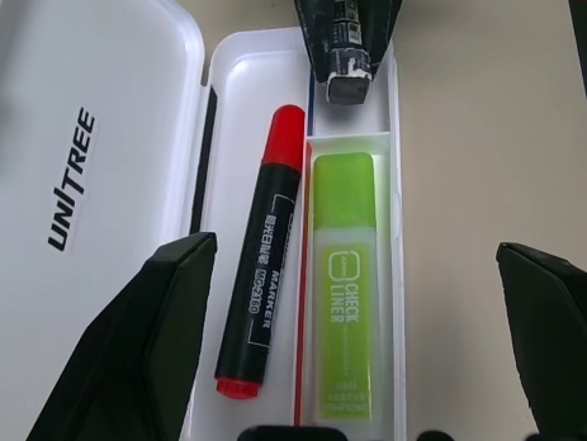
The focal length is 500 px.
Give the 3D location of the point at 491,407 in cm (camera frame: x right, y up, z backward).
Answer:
(7.0, -6.6, -17.1)

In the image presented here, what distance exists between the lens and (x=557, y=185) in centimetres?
19.8

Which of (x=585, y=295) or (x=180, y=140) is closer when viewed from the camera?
(x=585, y=295)

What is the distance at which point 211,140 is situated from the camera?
238 millimetres

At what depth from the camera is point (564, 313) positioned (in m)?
0.086

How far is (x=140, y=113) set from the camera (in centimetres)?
21.3

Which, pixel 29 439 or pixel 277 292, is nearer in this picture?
pixel 29 439

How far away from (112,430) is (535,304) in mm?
80

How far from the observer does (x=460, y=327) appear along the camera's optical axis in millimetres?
185

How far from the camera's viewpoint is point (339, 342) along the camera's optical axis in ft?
0.593

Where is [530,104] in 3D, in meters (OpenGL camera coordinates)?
(0.105, 0.051, -0.216)

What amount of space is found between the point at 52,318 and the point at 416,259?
133 millimetres

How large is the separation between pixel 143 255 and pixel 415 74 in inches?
5.80

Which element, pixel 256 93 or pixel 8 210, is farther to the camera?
pixel 256 93

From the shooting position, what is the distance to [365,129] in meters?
0.226

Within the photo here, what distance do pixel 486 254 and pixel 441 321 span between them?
0.033 m

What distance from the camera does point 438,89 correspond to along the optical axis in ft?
0.754

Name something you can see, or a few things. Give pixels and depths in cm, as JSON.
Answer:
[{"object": "lid", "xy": [51, 184], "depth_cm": 17.6}]
